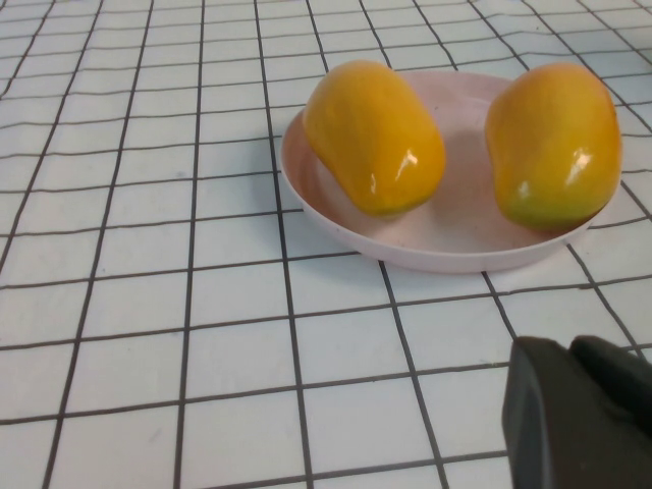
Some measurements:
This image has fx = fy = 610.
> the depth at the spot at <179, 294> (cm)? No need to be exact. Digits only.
30
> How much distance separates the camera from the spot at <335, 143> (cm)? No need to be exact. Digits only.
32
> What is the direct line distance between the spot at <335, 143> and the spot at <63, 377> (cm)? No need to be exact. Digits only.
17
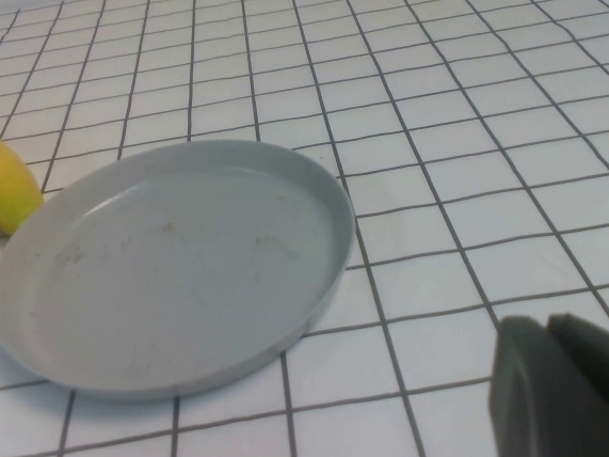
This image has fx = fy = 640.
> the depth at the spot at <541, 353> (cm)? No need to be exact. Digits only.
10
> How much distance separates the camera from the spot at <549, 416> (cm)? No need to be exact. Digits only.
9
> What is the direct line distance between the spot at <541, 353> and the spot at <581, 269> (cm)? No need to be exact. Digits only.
23
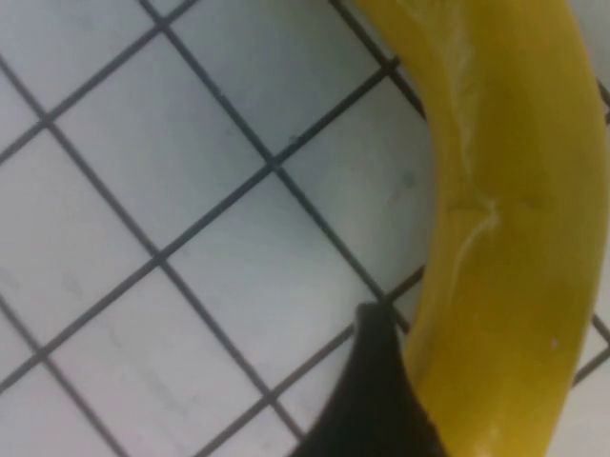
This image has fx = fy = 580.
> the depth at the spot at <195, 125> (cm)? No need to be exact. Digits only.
16
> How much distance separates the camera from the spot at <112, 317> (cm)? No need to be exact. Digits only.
16
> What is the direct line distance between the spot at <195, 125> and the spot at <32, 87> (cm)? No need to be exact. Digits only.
4
